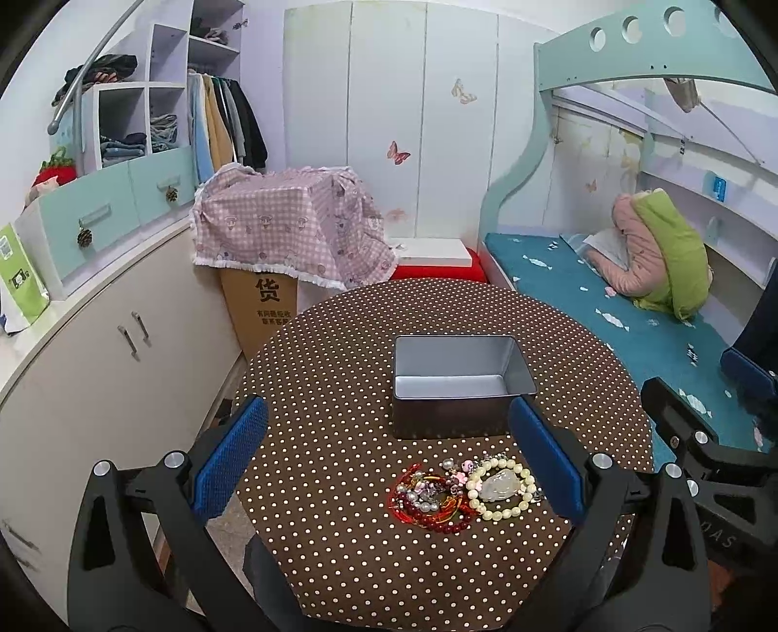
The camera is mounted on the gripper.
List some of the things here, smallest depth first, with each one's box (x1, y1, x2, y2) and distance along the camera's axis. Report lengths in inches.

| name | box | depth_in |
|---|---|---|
| gray metal box | [392, 335, 537, 439] | 14.0 |
| pink checkered cloth | [192, 164, 397, 289] | 41.3 |
| cardboard box | [220, 269, 298, 360] | 45.4 |
| black jacket | [226, 80, 268, 169] | 49.5 |

